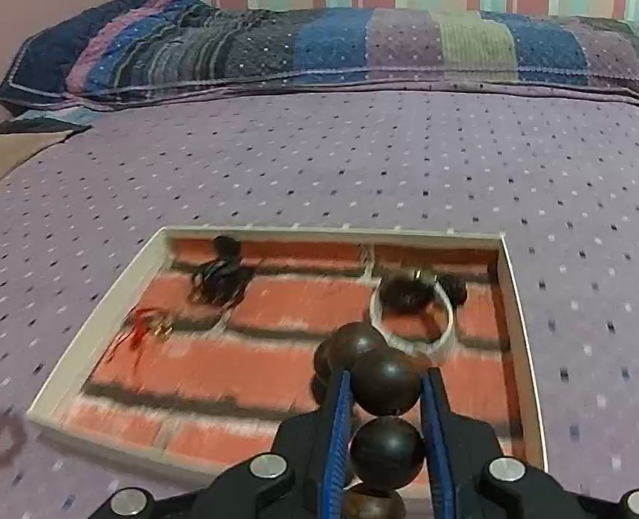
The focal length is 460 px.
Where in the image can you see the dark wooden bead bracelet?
[387, 442]

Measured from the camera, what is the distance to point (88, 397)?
31.4cm

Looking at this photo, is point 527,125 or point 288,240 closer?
point 288,240

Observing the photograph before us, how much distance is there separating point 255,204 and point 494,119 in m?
0.469

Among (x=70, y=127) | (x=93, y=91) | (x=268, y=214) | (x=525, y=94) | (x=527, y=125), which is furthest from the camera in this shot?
(x=93, y=91)

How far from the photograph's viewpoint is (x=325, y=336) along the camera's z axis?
13.67 inches

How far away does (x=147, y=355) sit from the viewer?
0.346m

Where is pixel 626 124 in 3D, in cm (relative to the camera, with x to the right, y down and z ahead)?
(57.6, -26.5, 70.0)

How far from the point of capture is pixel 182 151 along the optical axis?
730 mm

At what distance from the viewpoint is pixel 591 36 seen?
849 mm

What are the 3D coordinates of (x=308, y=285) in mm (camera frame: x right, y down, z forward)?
(-9, 23, 399)

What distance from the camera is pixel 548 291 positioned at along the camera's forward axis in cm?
36.0

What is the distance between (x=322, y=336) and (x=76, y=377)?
0.200 metres

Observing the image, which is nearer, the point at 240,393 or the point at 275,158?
the point at 240,393

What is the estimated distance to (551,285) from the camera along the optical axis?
14.39 inches

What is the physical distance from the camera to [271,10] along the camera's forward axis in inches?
58.21

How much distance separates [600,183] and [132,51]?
3.817 ft

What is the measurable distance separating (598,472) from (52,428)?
35.4 cm
